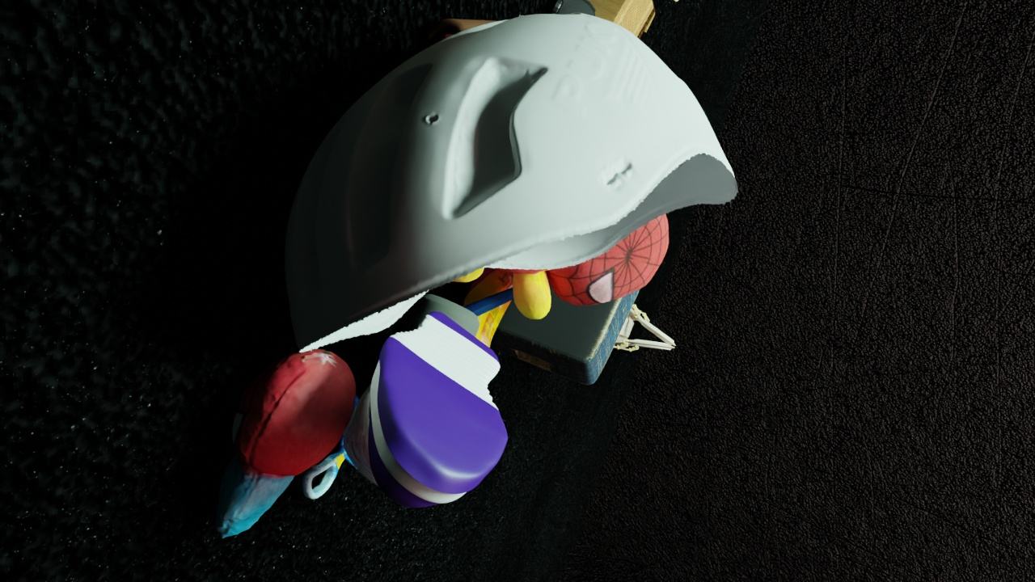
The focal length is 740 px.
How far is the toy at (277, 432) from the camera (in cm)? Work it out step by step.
Opposite edges: (215, 521), (356, 390)
True size ≈ 11.9 cm
Size in pixels = √((356 − 215)² + (521 − 390)²) = 192 px
Distance from the camera = focal length × true size ÷ size in pixels = 740 × 11.9 ÷ 192 = 45.9 cm
